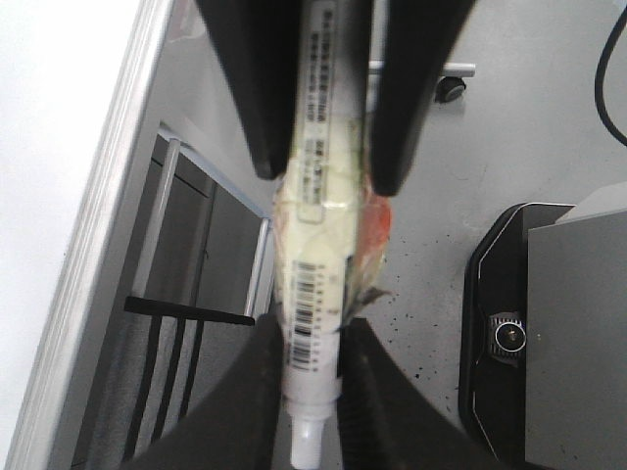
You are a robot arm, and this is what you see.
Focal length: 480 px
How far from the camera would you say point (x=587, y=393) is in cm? Somewhere near 60.7 cm.
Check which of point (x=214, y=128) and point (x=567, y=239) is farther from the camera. Point (x=567, y=239), it's more distant.
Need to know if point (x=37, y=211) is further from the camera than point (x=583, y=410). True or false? false
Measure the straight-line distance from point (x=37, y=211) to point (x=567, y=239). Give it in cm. Close to 67.9 cm.
